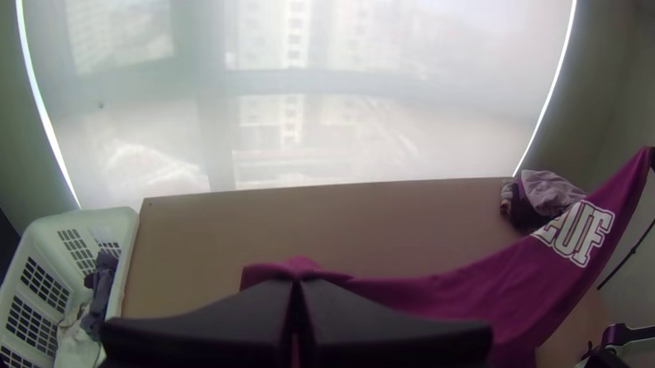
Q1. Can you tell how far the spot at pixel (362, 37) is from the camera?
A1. 71.0 centimeters

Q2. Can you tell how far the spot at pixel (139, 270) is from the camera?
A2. 44.4 centimeters

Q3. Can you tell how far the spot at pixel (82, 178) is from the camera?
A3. 70.9 centimeters

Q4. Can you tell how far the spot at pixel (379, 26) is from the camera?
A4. 69.8 centimeters

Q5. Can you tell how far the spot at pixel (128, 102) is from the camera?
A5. 62.9 centimeters

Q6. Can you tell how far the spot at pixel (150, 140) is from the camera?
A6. 72.0 centimeters

